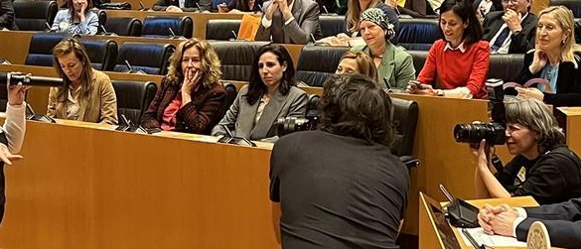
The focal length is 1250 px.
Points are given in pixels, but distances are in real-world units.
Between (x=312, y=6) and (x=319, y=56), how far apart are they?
1.48 m

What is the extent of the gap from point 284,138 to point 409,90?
2701 millimetres

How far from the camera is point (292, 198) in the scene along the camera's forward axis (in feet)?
10.3

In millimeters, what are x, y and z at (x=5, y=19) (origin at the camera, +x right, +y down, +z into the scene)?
(-2271, -839, 9935)

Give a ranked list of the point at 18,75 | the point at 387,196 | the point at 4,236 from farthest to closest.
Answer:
1. the point at 4,236
2. the point at 18,75
3. the point at 387,196

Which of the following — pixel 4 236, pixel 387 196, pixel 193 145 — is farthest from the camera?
pixel 4 236

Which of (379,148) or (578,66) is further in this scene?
(578,66)

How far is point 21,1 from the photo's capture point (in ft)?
35.8

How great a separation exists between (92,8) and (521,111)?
6.43 metres

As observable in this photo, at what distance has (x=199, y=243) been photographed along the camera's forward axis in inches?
200

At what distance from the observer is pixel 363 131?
3.20 metres

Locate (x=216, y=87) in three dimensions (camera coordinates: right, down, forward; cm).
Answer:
(-36, -18, 603)

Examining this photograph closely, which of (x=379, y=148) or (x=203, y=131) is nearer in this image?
(x=379, y=148)

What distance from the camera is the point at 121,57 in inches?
302

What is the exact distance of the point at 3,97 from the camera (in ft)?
24.1

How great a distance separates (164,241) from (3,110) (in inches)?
91.9

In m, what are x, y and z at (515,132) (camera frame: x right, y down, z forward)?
(0.72, 0.03, 4.06)

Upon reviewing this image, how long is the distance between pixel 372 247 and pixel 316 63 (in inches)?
144

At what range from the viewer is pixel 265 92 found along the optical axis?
566 centimetres

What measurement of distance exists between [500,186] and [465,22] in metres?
2.27

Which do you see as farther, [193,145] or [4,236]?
[4,236]

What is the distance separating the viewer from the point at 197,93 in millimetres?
6067

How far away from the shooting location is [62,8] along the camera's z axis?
10.0 meters
